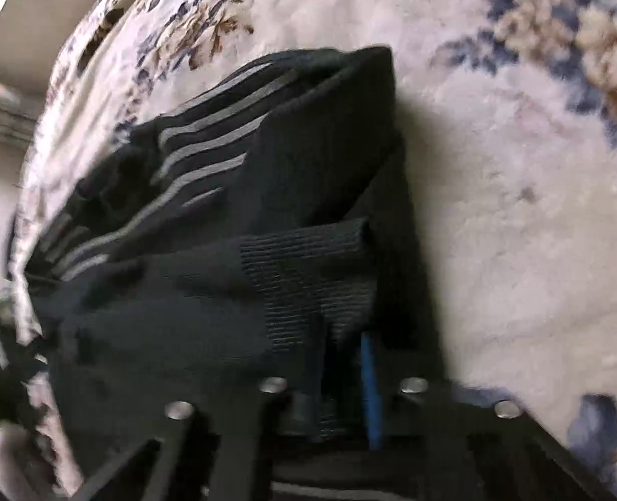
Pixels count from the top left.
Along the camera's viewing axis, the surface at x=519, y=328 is 11.9cm out.
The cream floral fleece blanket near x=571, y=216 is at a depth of 11.0cm.
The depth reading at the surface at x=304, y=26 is 19.9cm.
